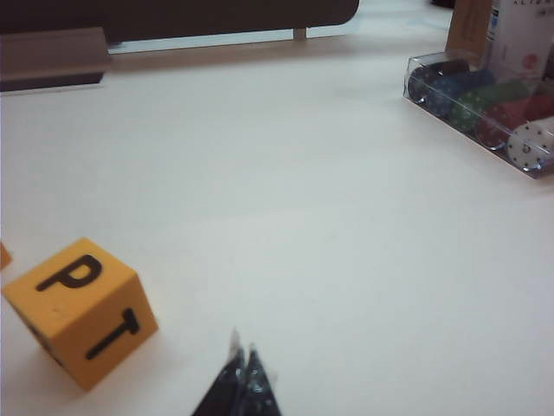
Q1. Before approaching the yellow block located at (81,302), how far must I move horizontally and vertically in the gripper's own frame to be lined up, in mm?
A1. Left: 93mm, down: 62mm

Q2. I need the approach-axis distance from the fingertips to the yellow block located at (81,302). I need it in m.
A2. 0.079m

